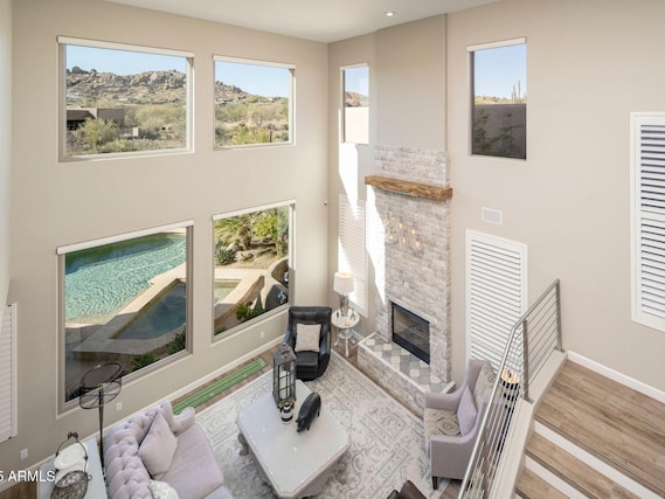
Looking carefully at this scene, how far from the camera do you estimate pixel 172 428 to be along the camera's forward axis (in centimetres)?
548

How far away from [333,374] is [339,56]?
22.0ft

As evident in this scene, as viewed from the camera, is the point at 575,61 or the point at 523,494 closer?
the point at 523,494

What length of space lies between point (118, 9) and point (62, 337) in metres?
4.87

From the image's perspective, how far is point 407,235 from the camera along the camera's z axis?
7.11 meters

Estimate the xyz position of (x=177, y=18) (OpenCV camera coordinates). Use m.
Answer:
(-2.52, -3.75, 6.27)

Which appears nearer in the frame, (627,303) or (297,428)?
(627,303)

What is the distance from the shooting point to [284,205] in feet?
27.2

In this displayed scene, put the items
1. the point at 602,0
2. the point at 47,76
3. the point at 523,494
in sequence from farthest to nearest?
the point at 47,76
the point at 602,0
the point at 523,494

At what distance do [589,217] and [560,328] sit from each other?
1514 millimetres

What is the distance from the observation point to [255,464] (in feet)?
18.4

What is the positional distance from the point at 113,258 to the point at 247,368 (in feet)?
10.9

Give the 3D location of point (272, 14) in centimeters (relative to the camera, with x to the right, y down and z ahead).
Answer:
(-97, -383, 625)

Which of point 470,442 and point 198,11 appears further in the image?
point 198,11

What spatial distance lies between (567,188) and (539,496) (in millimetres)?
3523

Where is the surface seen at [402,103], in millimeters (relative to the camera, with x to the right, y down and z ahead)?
(1283, -2663, 6903)

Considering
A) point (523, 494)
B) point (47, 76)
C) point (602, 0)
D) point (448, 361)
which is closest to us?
point (523, 494)

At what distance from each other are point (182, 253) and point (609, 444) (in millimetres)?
6566

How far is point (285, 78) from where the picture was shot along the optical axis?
316 inches

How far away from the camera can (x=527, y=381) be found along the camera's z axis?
13.5ft

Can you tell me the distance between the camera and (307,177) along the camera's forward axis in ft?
28.2

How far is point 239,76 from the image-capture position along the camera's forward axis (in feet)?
23.9

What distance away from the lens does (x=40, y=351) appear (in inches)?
217
